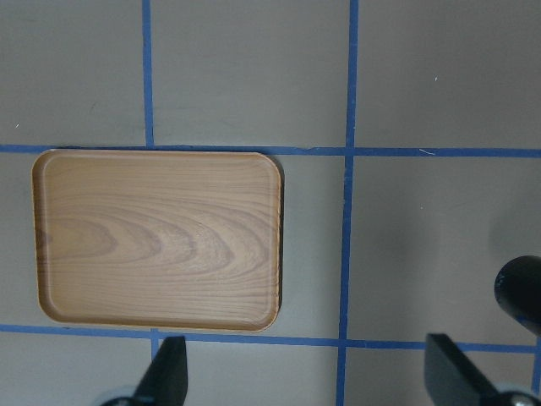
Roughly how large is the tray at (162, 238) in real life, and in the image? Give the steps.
Actual size ~ 31.4 cm
Edge pixels: (36, 237), (280, 242)
Size in pixels = sqrt((280 - 36)**2 + (242 - 237)**2) = 244 px
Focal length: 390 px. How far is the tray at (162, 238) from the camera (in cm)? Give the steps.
Depth = focal length * actual size / size in pixels = 390 * 31.4 / 244 = 50.2 cm
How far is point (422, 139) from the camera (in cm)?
46.3
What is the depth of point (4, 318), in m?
0.52
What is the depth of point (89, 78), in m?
0.48
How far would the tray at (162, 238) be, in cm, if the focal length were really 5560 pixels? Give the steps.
Depth = focal length * actual size / size in pixels = 5560 * 31.4 / 244 = 715.5 cm
